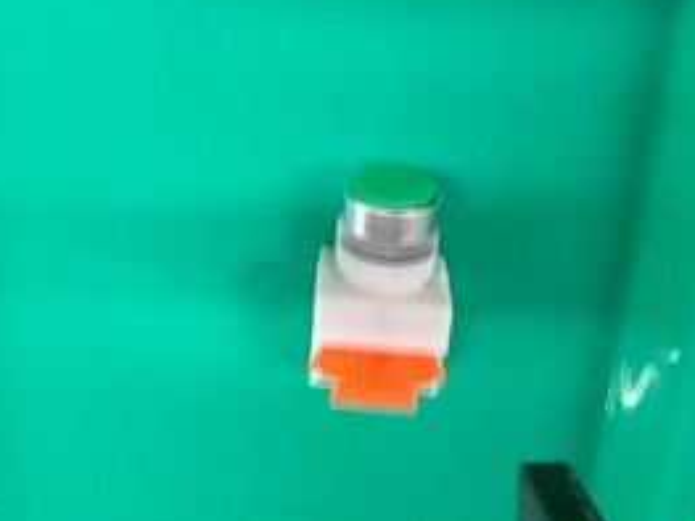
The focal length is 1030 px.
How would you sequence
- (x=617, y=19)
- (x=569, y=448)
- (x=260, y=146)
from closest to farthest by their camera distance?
(x=617, y=19)
(x=260, y=146)
(x=569, y=448)

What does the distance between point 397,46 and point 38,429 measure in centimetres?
17.1

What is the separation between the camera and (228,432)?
0.331 m

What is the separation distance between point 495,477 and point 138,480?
0.377 ft

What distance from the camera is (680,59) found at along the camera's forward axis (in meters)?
0.264

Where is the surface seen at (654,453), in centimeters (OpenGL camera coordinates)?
(8.6, -5.4, -30.2)

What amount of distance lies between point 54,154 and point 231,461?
116mm

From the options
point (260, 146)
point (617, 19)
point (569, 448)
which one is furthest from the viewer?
point (569, 448)

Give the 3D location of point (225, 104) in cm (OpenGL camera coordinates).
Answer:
(-3.3, 4.3, -27.7)

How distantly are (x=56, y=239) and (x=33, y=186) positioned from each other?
1.8cm

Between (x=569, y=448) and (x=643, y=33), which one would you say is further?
(x=569, y=448)

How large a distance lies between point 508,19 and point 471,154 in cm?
3.9

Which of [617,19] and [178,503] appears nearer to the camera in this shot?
[617,19]

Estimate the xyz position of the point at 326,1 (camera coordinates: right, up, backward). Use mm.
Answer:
(-6, 68, -262)

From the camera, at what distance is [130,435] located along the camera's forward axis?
0.333 meters

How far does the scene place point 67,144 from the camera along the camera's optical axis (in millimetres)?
283

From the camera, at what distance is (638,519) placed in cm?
31.4

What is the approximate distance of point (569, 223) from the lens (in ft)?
0.957

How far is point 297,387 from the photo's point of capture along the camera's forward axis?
1.056ft

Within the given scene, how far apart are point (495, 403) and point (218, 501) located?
97 mm

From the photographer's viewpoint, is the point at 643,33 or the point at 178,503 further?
the point at 178,503

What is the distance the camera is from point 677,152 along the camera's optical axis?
0.889 feet

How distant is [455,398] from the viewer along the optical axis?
0.321 meters
